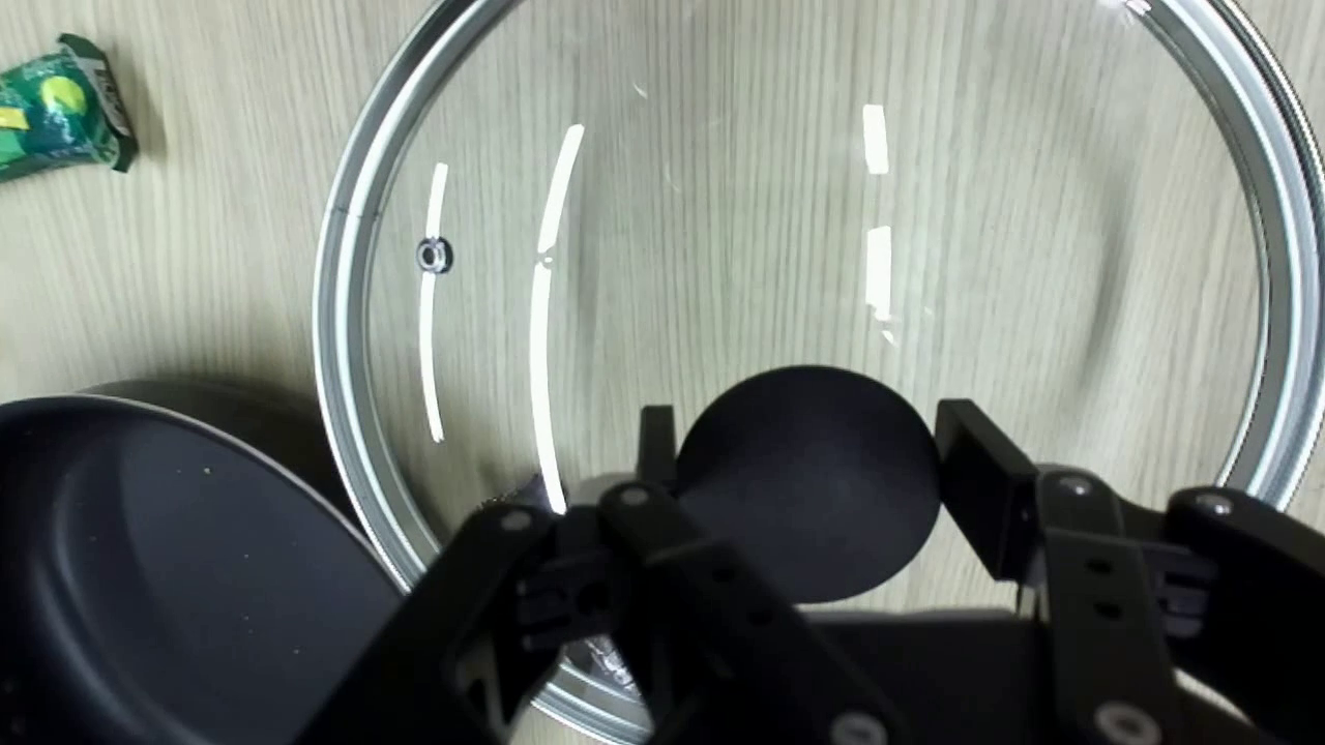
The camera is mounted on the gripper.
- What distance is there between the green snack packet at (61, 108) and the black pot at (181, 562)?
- 0.225 metres
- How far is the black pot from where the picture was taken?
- 0.392 metres
